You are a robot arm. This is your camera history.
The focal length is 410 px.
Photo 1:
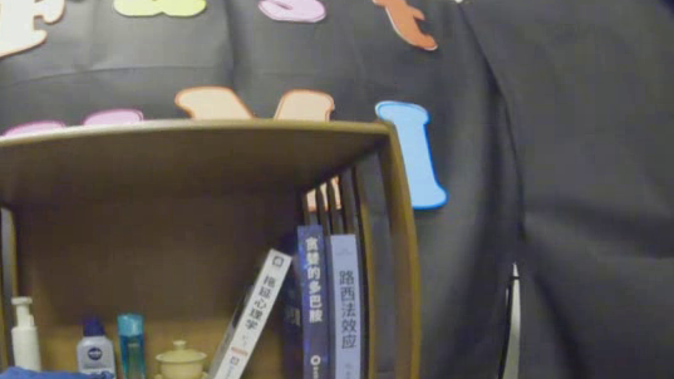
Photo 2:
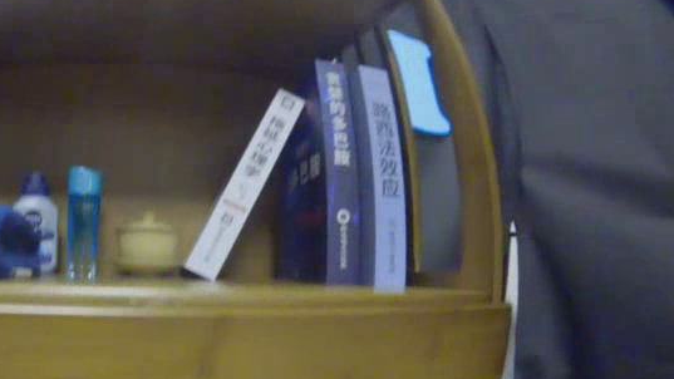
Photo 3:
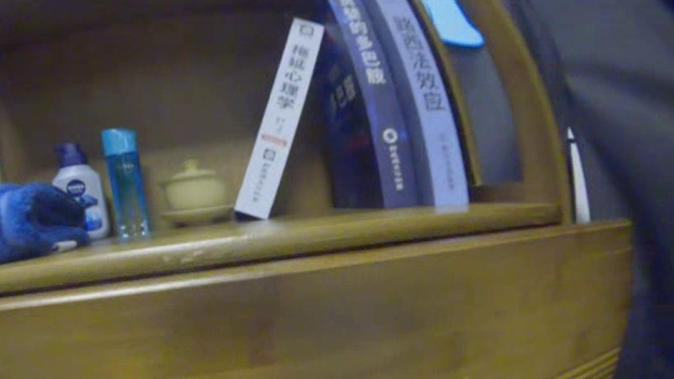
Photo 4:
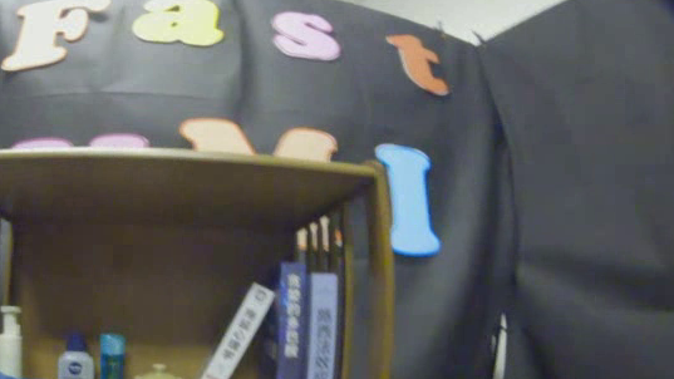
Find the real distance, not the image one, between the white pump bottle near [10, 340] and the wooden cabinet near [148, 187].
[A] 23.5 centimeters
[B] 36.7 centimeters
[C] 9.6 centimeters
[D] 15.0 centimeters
B
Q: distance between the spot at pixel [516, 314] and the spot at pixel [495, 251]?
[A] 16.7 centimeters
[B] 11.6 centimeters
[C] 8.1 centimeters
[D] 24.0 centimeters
D
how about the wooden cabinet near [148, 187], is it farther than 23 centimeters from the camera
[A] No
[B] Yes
B
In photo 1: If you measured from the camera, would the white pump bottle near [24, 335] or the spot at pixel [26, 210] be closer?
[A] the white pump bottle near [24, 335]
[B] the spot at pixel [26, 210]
A
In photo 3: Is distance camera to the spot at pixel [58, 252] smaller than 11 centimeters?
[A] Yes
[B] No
B
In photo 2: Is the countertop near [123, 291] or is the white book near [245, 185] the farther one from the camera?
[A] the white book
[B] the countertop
A
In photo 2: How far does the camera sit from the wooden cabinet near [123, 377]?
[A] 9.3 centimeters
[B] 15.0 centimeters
B
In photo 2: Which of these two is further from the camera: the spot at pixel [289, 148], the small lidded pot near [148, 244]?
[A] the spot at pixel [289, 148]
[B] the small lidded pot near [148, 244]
A
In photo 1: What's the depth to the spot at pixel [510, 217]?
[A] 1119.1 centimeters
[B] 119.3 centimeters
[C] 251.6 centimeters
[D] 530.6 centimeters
B
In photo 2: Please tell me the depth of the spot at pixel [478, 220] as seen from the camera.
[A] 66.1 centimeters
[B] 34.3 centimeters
B
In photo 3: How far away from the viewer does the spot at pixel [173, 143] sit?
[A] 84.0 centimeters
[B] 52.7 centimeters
B
